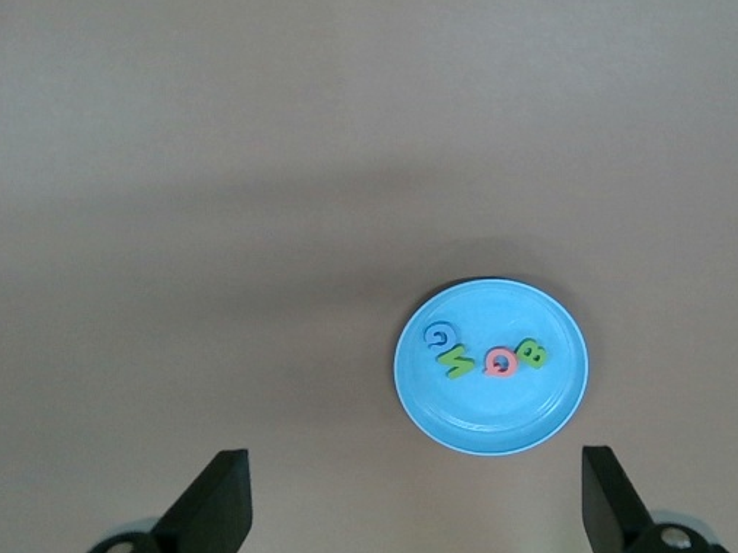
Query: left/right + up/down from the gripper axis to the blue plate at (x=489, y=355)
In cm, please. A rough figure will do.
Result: Go 5 cm right and 10 cm down.
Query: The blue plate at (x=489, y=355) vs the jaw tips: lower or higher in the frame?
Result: The blue plate at (x=489, y=355) is higher in the frame.
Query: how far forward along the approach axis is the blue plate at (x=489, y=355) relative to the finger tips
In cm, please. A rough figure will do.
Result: Close to 42 cm.
